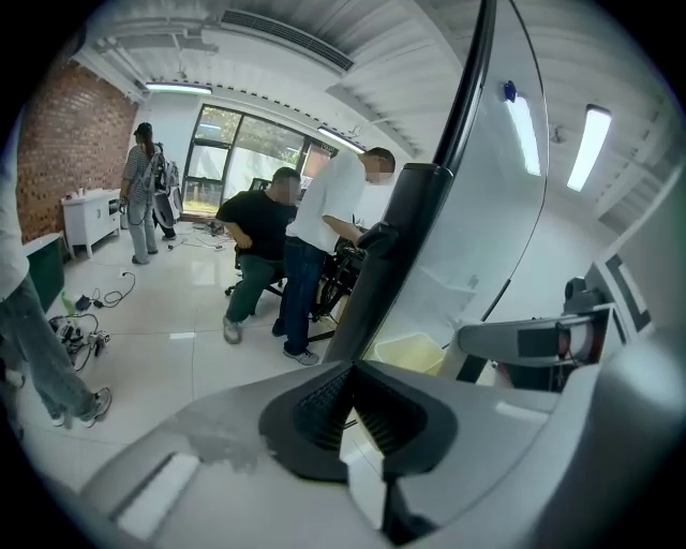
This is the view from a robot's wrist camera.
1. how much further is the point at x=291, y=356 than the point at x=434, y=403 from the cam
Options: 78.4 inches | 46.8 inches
46.8 inches
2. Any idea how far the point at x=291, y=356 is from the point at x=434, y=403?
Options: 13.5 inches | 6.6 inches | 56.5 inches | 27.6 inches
56.5 inches
